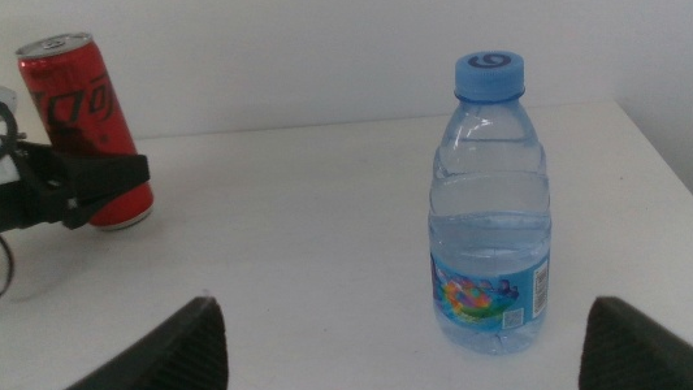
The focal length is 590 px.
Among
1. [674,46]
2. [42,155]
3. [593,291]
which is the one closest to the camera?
[593,291]

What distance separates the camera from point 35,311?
0.417m

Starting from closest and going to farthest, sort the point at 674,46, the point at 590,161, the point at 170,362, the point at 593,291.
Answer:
the point at 170,362
the point at 593,291
the point at 590,161
the point at 674,46

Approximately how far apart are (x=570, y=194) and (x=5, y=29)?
574mm

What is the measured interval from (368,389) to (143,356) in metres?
0.250

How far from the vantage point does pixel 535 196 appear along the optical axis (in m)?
0.281

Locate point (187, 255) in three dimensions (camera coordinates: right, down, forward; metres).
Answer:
(-0.120, 0.046, 0.455)

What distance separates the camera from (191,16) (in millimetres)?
595

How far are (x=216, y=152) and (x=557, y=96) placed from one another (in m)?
0.359

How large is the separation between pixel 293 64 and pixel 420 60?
132 mm

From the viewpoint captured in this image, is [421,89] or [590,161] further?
[421,89]

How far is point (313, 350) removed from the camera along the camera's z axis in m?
0.354

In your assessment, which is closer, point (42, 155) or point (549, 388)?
point (549, 388)

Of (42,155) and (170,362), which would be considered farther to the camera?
(42,155)

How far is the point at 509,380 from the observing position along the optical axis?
316 mm

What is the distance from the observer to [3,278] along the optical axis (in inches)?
17.89

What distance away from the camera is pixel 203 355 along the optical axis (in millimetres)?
105

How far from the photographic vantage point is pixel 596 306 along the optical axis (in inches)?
4.38

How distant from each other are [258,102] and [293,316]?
32.1 cm

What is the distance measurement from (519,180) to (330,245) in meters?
0.199

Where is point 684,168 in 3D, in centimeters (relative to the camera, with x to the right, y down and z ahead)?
(37.6, -3.0, 64.1)

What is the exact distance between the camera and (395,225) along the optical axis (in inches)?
17.97

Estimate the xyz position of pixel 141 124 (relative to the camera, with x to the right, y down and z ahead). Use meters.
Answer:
(-0.228, -0.079, 0.665)
